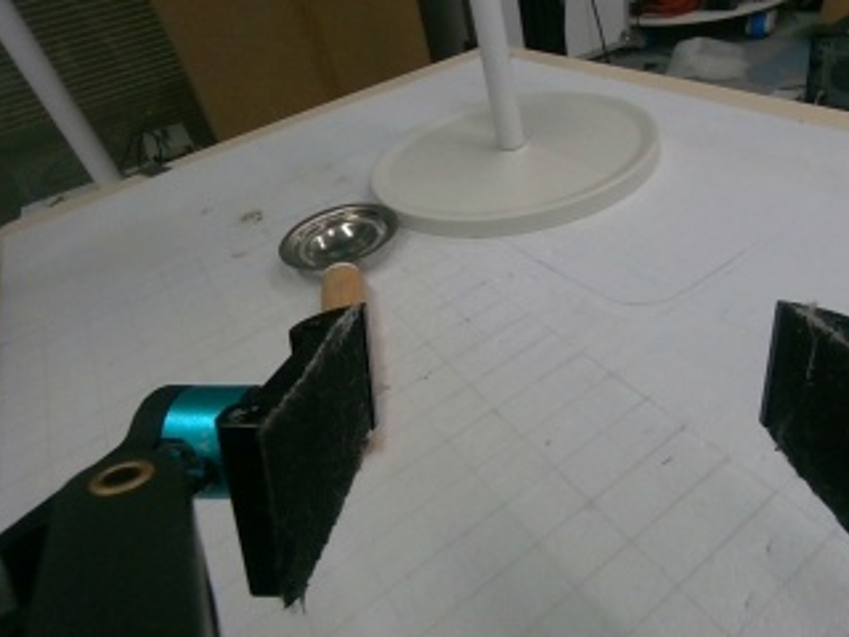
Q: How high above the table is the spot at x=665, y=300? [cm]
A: 0.0
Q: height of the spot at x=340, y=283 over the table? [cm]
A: 2.1
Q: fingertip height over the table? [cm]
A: 10.0
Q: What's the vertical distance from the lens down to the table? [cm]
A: 17.6
